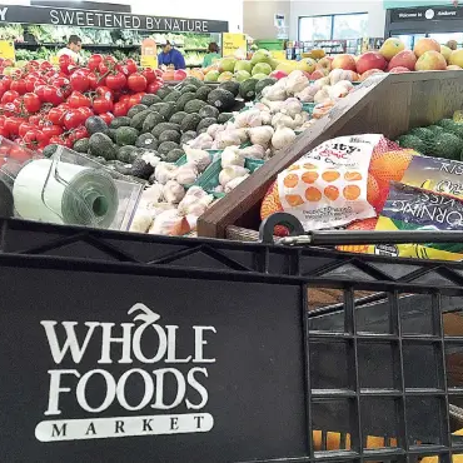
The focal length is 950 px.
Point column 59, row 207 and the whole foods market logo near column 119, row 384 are 1.0 feet apart.
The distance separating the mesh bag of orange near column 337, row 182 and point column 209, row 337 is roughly 2.6 feet.
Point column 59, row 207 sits 4.0 feet from the camera.
